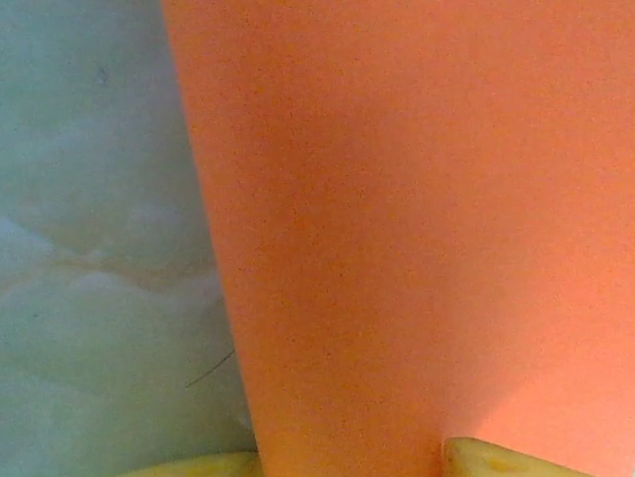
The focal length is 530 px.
the spot at (x=592, y=338) depth (from camera) ... 10.1 cm.
viewer distance to the spot at (x=304, y=243) ... 7.3 cm.
line length the spot at (x=316, y=242) to the spot at (x=254, y=465) ... 4.1 cm.
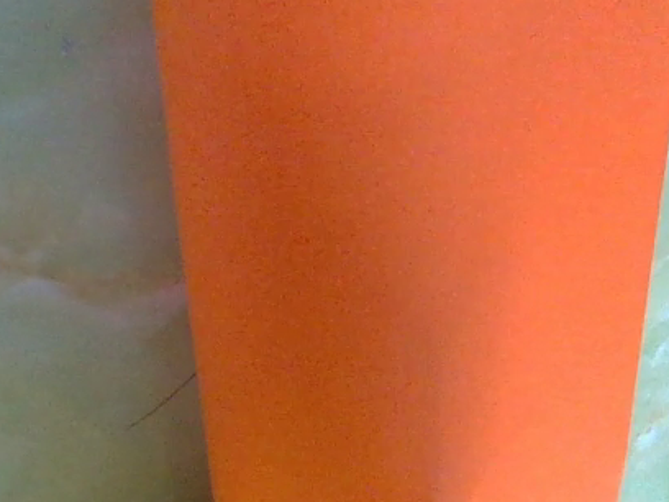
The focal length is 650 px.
the spot at (x=484, y=161) depth (from camera) ... 9.0 cm.
viewer distance to the spot at (x=658, y=53) ... 10.8 cm.
line length the spot at (x=120, y=164) to the spot at (x=84, y=376) ... 2.5 cm.
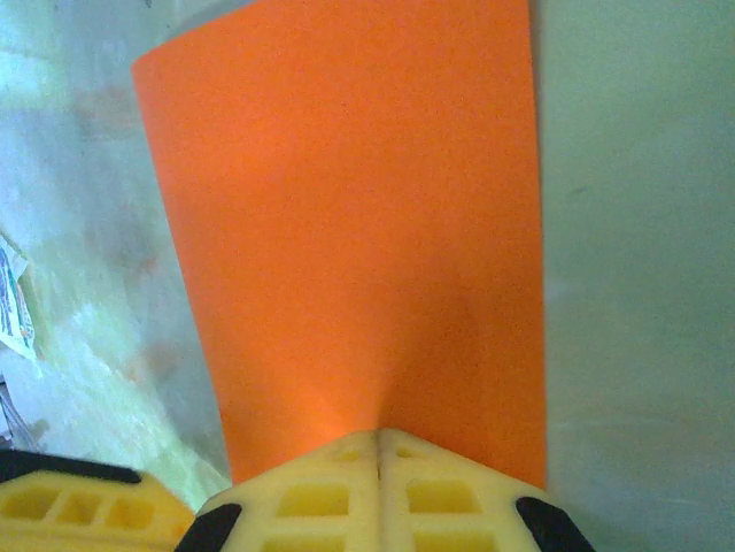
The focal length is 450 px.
the spot at (x=407, y=481) depth (from camera) ... 7.0 cm.
viewer distance to the spot at (x=184, y=92) ... 11.1 cm.
line length the spot at (x=60, y=336) to the spot at (x=517, y=513) ... 29.5 cm.
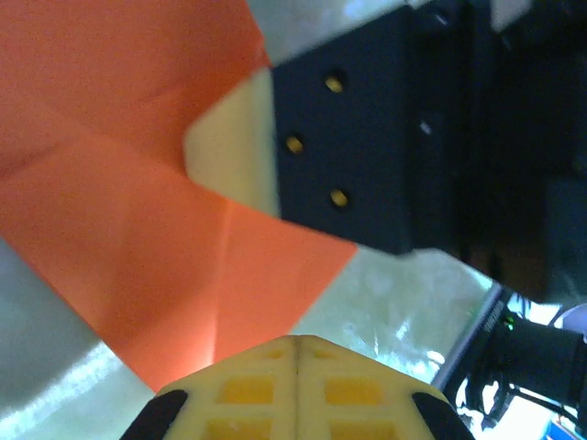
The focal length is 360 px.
the spot at (x=338, y=200) depth (from camera) ... 8.7 cm.
viewer distance to the spot at (x=423, y=40) ... 8.4 cm.
line length the spot at (x=347, y=226) to the spot at (x=338, y=200) ... 0.7 cm.
